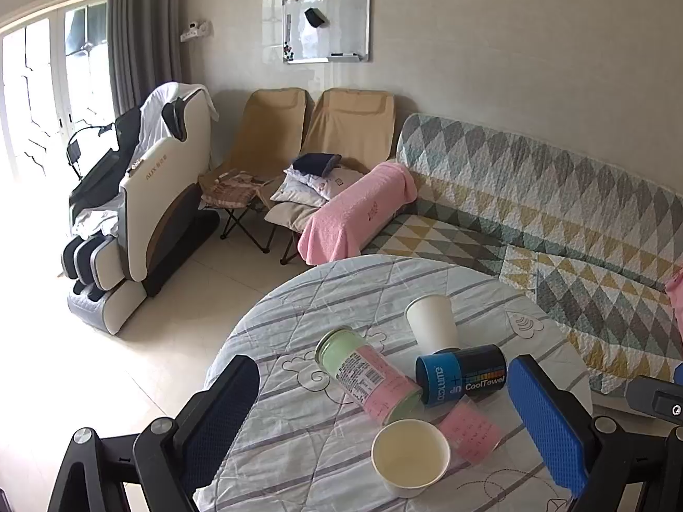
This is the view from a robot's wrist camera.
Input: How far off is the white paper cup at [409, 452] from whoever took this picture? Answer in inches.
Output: 10.8
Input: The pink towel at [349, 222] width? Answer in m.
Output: 0.207
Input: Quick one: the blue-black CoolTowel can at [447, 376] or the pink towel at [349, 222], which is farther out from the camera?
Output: pink towel
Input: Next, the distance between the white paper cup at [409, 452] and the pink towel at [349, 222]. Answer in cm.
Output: 86.2
